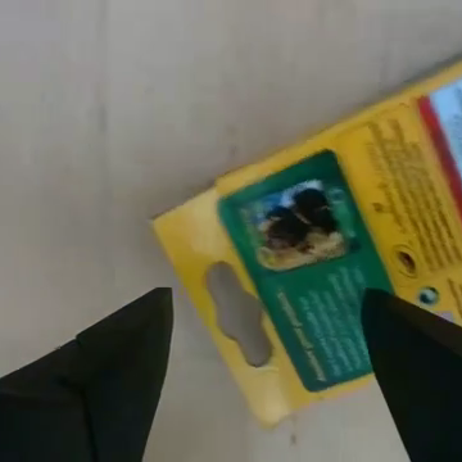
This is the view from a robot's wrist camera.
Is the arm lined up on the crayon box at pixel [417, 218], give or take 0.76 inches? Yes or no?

no

